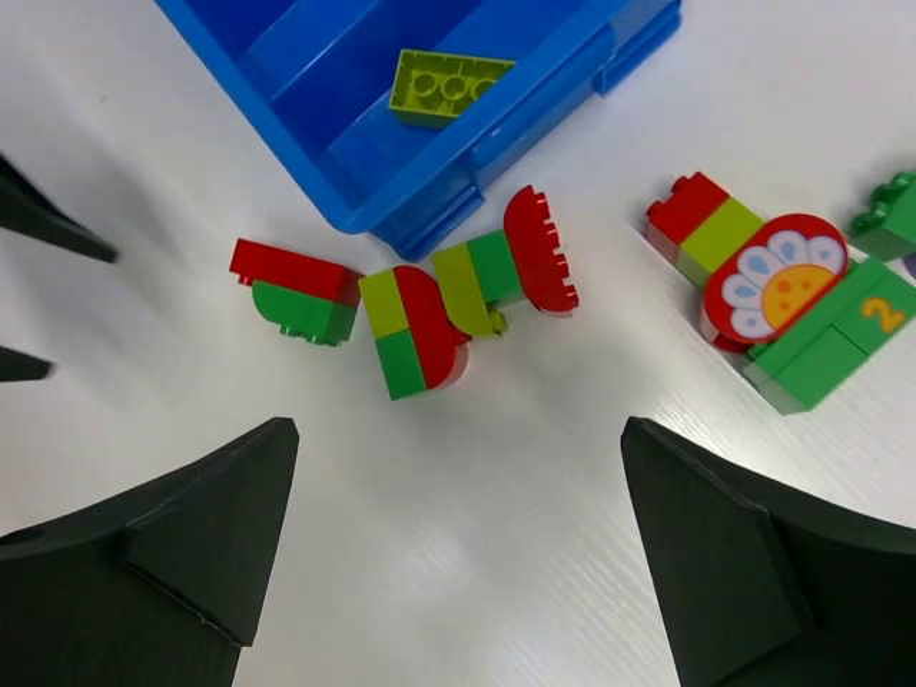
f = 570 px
**To swap the yellow-green brick near (733, 222) and the green brick near (491, 254), which way should someone at the camera slide the yellow-green brick near (733, 222), left or right?
A. right
B. left**
B.

**Bucketing x into two bins where bin 0 is the right half, which does the yellow-green brick near (733, 222) fall in, column 0 or column 1?
A. column 0
B. column 1**
A.

